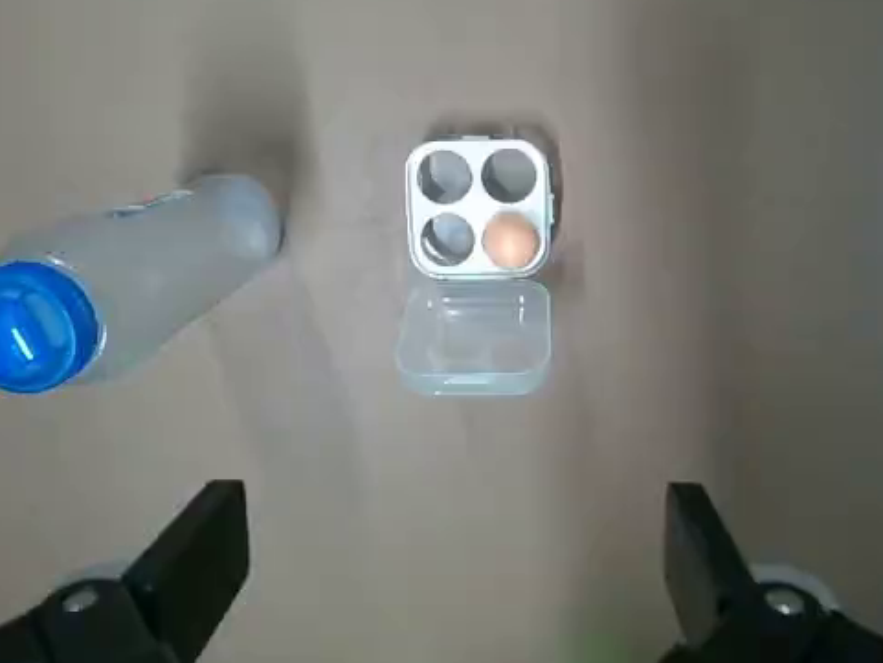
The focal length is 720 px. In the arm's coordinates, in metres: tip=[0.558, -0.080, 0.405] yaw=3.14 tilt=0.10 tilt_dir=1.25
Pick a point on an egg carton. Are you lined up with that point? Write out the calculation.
Egg carton: at (476, 206)
Spot straight below the gripper: (511, 221)
Error right in the image ≈ -0.026 m
Error up in the image ≈ 0.009 m
Image right, in the arm's axes = (cos(yaw), sin(yaw)) = (cos(3.14), sin(3.14)) = (-1.000, 0.002)
Image up, in the arm's axes = (-sin(yaw), cos(yaw)) = (-0.002, -1.000)
Move = error right · image right + error up · image up = -0.026 · (-1.000, 0.002) + 0.009 · (-0.002, -1.000) = (0.026, -0.009) m
Target = tip + move = (0.558, -0.080) + (0.026, -0.009) = (0.584, -0.089) m
Distance to move = √(0.026² + (-0.009)²) = 0.028 m
Lined up (within 0.02 m)? 0.028 ≥ 0.02, so no
